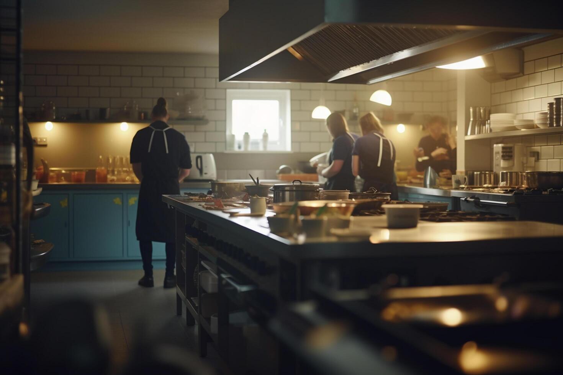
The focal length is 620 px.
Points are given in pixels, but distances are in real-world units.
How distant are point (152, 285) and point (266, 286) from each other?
3794 mm

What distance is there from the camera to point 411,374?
899 mm

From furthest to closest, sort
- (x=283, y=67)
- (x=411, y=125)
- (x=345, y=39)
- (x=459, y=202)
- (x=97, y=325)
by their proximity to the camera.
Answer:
(x=411, y=125) > (x=459, y=202) > (x=283, y=67) > (x=345, y=39) > (x=97, y=325)

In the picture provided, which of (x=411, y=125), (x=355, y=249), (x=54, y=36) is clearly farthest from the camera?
(x=411, y=125)

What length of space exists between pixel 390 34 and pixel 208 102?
16.2 ft

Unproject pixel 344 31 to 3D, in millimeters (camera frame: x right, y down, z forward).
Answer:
(351, -873, 3480)

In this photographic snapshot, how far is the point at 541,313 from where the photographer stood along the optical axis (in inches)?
42.4

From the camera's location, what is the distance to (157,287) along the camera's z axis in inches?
231

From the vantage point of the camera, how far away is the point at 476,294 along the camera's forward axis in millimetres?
1258

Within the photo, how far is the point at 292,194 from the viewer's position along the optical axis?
10.4ft

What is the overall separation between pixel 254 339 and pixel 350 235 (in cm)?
77

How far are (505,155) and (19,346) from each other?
18.1ft

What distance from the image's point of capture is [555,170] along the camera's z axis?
5742 mm

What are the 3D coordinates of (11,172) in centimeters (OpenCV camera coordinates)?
(-90, -5, 207)

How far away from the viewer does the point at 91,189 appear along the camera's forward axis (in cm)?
695

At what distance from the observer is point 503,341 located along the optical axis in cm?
127

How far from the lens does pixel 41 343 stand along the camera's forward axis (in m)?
1.15

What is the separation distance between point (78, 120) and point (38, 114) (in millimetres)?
494

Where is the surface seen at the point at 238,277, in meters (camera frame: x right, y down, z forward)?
(-0.20, 0.41, 2.84)

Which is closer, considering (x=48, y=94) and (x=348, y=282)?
(x=348, y=282)

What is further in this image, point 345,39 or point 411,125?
point 411,125

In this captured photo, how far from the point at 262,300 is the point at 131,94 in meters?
5.94

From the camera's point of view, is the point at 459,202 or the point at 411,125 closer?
the point at 459,202
